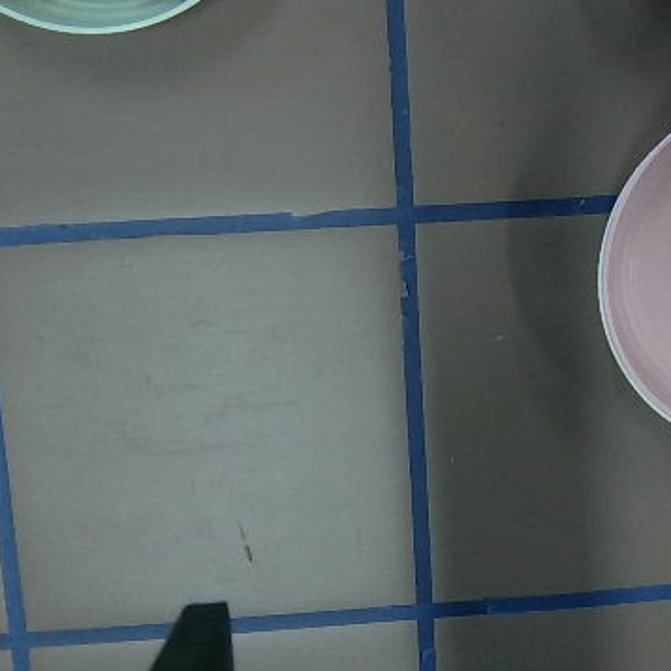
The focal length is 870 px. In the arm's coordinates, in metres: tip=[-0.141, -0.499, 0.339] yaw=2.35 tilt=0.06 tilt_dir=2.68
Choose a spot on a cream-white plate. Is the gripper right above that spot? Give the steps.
Cream-white plate: pixel (53, 0)
Spot straight below the gripper: (413, 349)
Offset right in the image ~ -0.189 m
Offset up in the image ~ 0.196 m
Image right, in the arm's axes = (cos(yaw), sin(yaw)) = (cos(2.35), sin(2.35)) = (-0.703, 0.711)
Image up, in the arm's axes = (-sin(yaw), cos(yaw)) = (-0.711, -0.703)
Move = offset right * image right + offset up * image up = -0.189 * (-0.703, 0.711) + 0.196 * (-0.711, -0.703) = (-0.006, -0.272) m
New position = tip + move = (-0.141, -0.499) + (-0.006, -0.272) = (-0.147, -0.771) m
Distance to move = sqrt((-0.006)**2 + (-0.272)**2) = 0.272 m
Lined up (within 0.02 m)? 0.272 >= 0.02, so no
